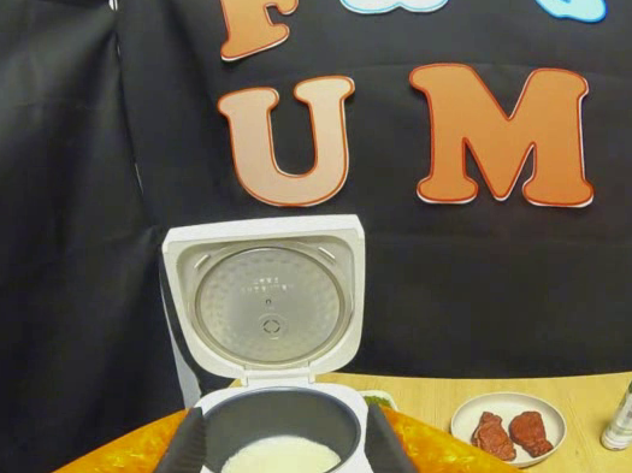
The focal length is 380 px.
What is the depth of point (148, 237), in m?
1.07
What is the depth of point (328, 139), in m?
0.76
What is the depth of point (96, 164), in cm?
88.5
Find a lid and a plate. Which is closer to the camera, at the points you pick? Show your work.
Lid: at (264, 276), depth ≈ 45.7 cm
Plate: at (504, 402), depth ≈ 55.3 cm
Compare the depths: 45.7 < 55.3
Closer: lid
